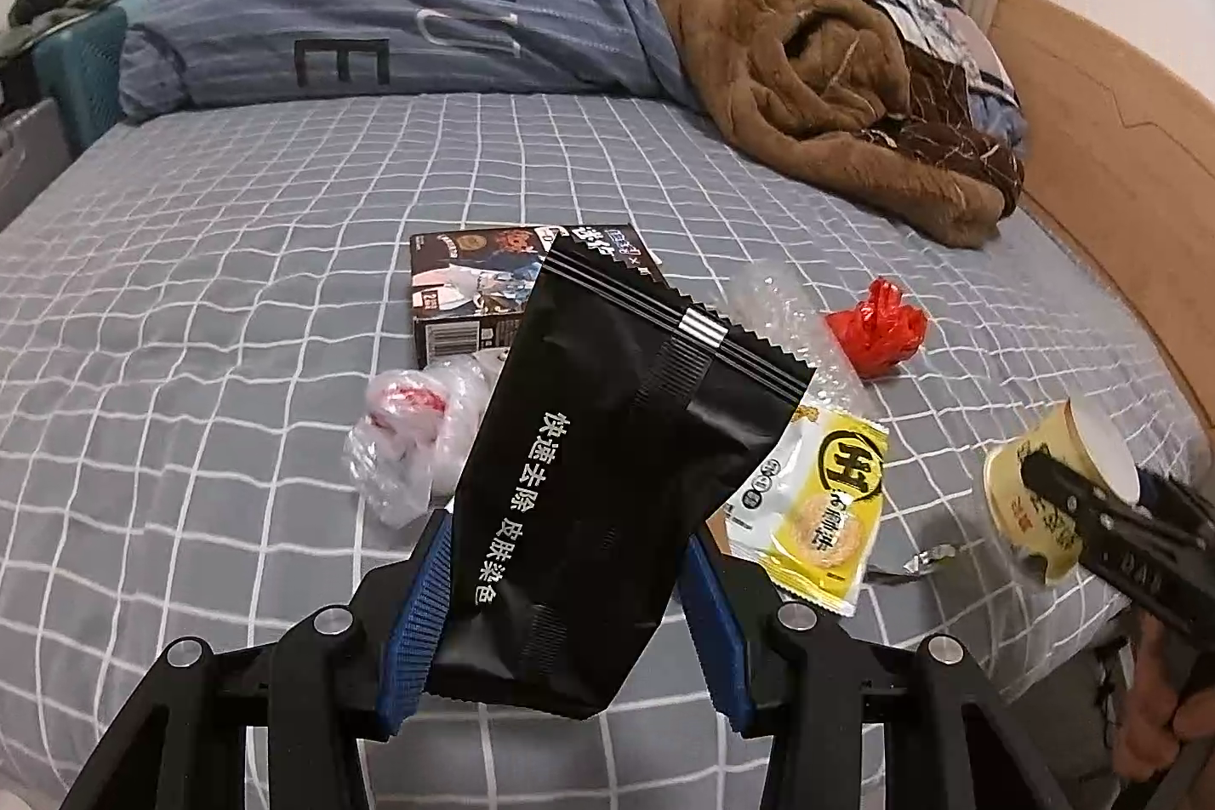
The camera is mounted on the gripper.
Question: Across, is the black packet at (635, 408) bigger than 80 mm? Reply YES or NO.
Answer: NO

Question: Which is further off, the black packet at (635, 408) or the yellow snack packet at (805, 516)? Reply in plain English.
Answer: Comparing the yellow snack packet at (805, 516) and the black packet at (635, 408), the more distant object is the yellow snack packet.

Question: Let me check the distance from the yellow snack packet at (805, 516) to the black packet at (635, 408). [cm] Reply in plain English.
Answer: Measured in 3D, the distance from the yellow snack packet at (805, 516) to the black packet at (635, 408) is 17.4 cm.

